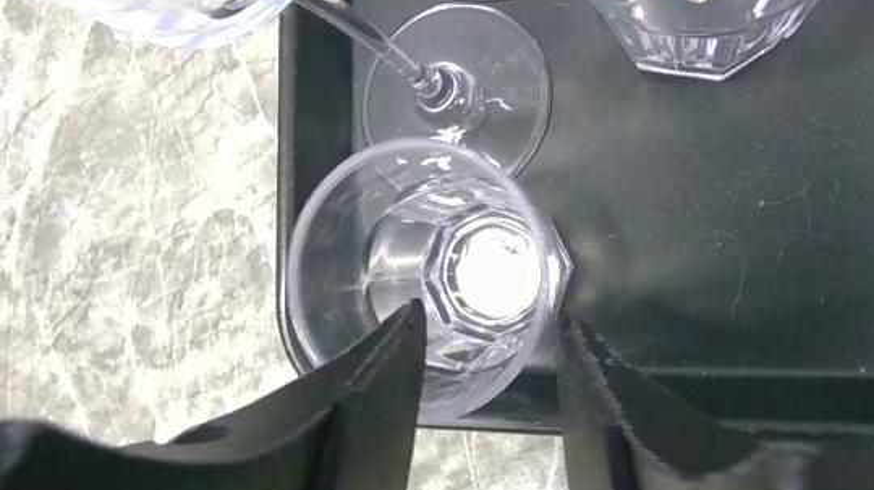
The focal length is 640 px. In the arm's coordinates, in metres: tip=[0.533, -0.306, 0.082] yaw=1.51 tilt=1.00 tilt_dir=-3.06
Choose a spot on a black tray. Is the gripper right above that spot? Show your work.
Black tray: pixel (800, 235)
Going straight down, the gripper lands at: (540, 318)
Offset right in the picture: about 0.081 m
Offset up in the picture: about 0.025 m
Picture right, in the arm's axes = (cos(yaw), sin(yaw)) = (cos(1.51), sin(1.51)) = (0.061, 0.998)
Picture up, in the arm's axes = (-sin(yaw), cos(yaw)) = (-0.998, 0.061)
Move = offset right * picture right + offset up * picture up = 0.081 * (0.061, 0.998) + 0.025 * (-0.998, 0.061) = (-0.020, 0.082) m
Goal = tip + move = (0.533, -0.306) + (-0.020, 0.082) = (0.513, -0.224) m
Distance to move = sqrt((-0.020)^2 + 0.082^2) = 0.084 m
Lined up (within 0.02 m)? 0.084 >= 0.02, so no
